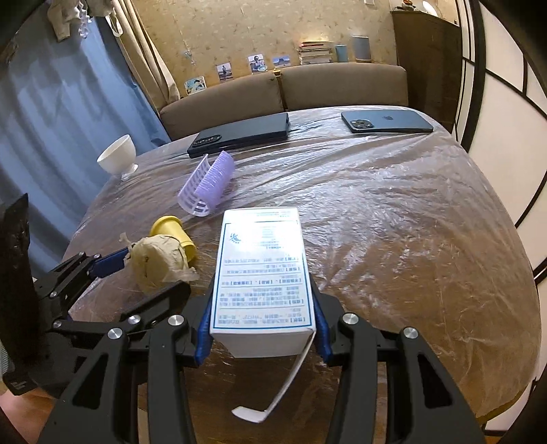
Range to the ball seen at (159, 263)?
about 14 centimeters
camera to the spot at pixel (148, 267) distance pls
about 15 centimeters
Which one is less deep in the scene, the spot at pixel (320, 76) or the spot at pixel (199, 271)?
the spot at pixel (199, 271)
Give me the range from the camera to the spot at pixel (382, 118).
about 25 centimeters
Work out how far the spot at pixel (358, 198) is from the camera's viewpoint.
about 18 centimeters
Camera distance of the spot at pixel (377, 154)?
about 21 centimeters
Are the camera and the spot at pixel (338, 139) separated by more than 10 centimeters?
yes
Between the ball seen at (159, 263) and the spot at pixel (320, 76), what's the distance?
about 146 centimeters
